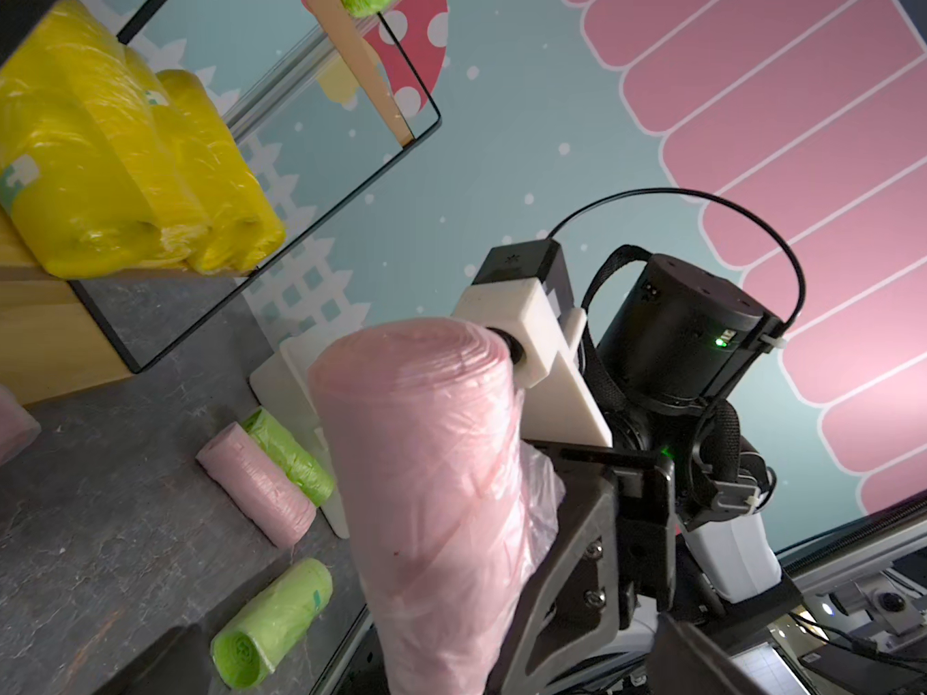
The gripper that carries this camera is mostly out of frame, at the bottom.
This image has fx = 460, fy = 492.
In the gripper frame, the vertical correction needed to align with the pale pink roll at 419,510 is 1.5 centimetres up.
